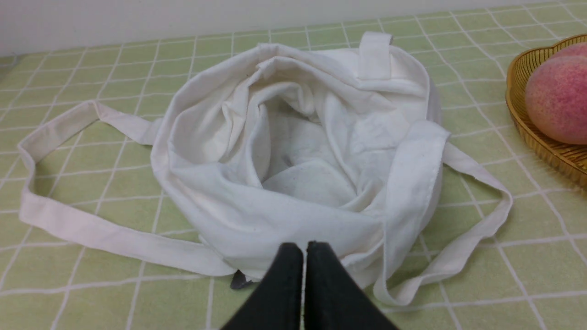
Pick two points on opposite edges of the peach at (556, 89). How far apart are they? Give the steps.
Actual span ≈ 6.3 cm
Endpoints: (556, 57), (556, 140)
Span in the image = 140 - 57 = 83 px
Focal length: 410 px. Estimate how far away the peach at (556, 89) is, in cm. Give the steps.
Depth = focal length × actual span / span in the image = 410 × 6.3 / 83 = 31.1 cm
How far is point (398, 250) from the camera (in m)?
0.226
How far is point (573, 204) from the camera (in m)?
0.299
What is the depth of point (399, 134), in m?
0.318
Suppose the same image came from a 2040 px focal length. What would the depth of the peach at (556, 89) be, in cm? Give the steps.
Depth = focal length × actual span / span in the image = 2040 × 6.3 / 83 = 154.8 cm
